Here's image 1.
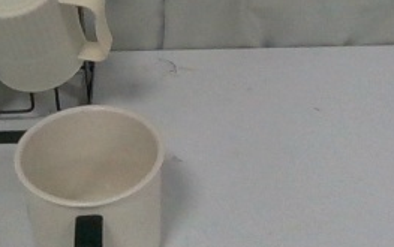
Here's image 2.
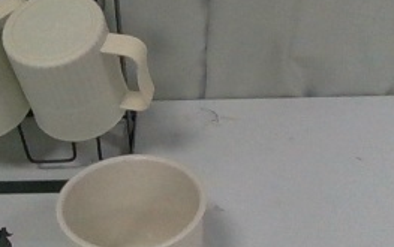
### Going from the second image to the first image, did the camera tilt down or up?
Down.

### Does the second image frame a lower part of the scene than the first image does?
No.

